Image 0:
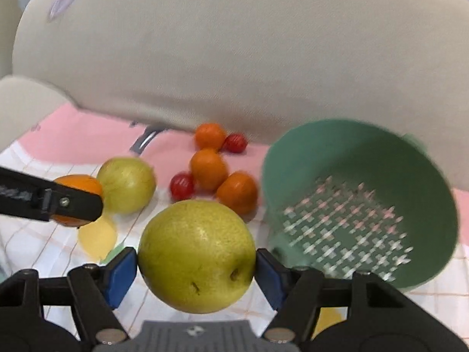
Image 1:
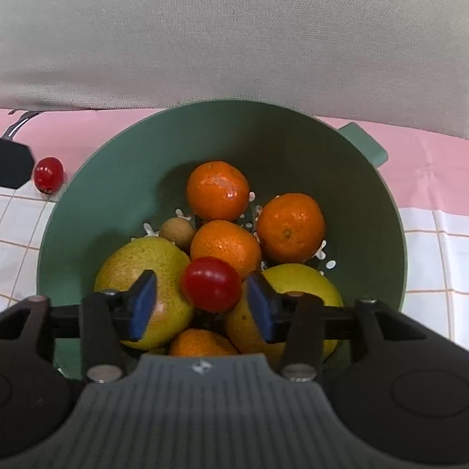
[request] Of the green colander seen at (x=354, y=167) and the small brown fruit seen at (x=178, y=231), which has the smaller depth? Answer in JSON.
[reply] {"answer": "green colander"}
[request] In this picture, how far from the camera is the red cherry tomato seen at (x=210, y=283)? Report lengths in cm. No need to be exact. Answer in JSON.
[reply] {"answer_cm": 17}
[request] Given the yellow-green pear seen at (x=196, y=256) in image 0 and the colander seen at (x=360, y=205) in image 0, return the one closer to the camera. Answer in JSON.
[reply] {"answer": "yellow-green pear"}
